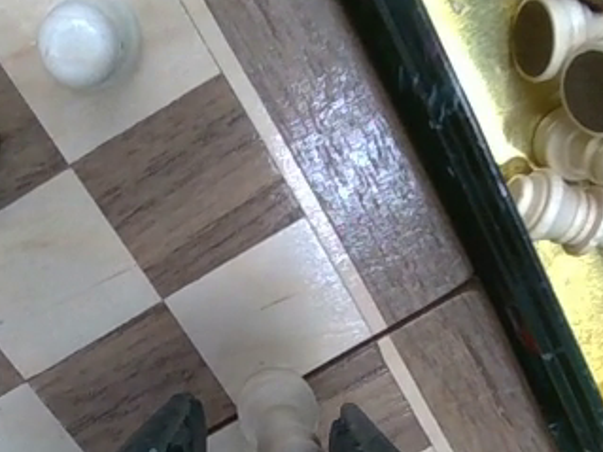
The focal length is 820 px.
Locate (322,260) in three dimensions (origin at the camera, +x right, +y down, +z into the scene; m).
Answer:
(0.004, 0.007, 0.155)

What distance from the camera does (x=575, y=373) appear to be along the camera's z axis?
0.141m

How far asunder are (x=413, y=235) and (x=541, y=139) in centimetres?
3.9

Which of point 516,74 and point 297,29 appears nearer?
point 297,29

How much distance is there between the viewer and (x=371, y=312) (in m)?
0.160

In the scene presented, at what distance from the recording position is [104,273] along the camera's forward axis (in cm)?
14.8

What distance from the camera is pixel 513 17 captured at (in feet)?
0.556

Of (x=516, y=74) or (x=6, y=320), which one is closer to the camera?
(x=6, y=320)

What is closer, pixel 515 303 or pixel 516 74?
pixel 515 303

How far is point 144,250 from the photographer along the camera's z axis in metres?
0.148

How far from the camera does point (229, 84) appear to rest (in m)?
0.143

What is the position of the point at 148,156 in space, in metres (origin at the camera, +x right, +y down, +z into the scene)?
(-0.027, -0.012, 0.144)

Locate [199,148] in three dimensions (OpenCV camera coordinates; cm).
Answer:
(-1.8, -1.3, 14.5)

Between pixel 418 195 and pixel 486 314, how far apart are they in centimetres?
2.9

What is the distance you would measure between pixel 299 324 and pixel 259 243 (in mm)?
18

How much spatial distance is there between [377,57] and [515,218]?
0.038 meters

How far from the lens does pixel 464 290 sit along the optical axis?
16.3 centimetres

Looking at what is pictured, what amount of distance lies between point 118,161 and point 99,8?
36mm

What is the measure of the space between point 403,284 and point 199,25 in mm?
61

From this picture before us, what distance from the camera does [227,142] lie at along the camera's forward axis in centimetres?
14.6

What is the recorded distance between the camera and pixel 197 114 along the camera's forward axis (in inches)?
5.65
